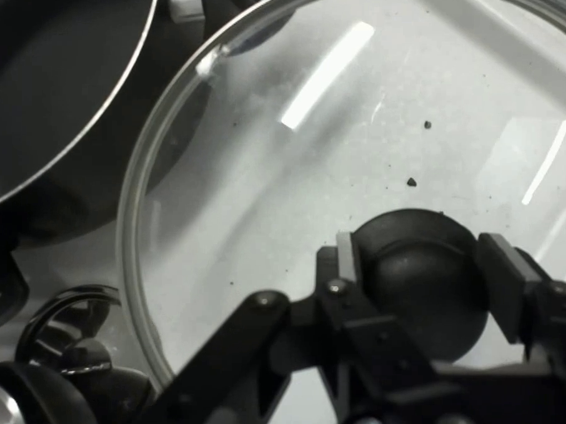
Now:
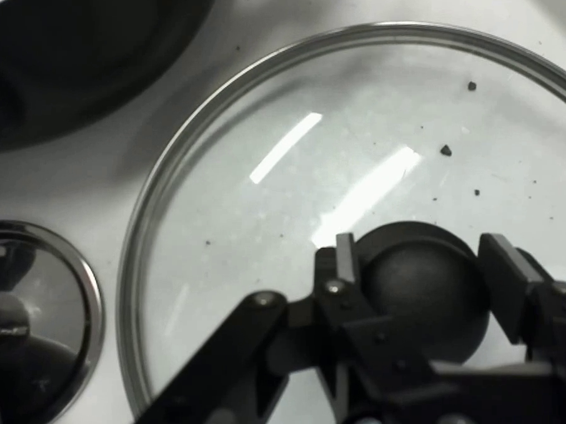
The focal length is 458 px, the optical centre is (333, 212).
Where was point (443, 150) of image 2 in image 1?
[409, 182]
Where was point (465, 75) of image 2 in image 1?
[420, 116]
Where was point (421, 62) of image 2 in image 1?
[383, 112]
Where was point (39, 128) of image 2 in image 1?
[98, 218]
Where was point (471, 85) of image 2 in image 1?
[427, 124]
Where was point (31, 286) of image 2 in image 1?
[108, 332]
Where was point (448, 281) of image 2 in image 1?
moved
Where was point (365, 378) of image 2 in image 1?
on the gripper
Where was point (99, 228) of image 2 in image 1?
[150, 281]
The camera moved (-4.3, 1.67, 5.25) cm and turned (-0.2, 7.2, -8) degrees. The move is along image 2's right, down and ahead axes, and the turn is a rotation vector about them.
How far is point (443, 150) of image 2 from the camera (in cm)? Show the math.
Same point in image 1: (409, 182)
Lens distortion: small
Without the rotation = (409, 182) rotated by (0.2, -7.2, 8) degrees = (354, 188)
Parallax in x = 354 - 443 = -89 px
Pixels from centre = 354 - 333 = 21 px
Depth = (focal length * move right - pixels from centre * move ahead) / parallax = (458 * (-4.3) - 21 * 5.25) / (-89) = (-1969.4 - 110.25) / (-89) = -2079.65 / (-89) = 23.4 cm
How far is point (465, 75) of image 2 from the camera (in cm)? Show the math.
Same point in image 1: (420, 116)
Lens distortion: small
Without the rotation = (420, 116) rotated by (0.2, -7.2, 8) degrees = (374, 125)
Parallax in x = 374 - 465 = -91 px
Pixels from centre = 374 - 333 = 41 px
Depth = (focal length * move right - pixels from centre * move ahead) / parallax = (458 * (-4.3) - 41 * 5.25) / (-91) = (-1969.4 - 215.25) / (-91) = -2184.65 / (-91) = 24.0 cm
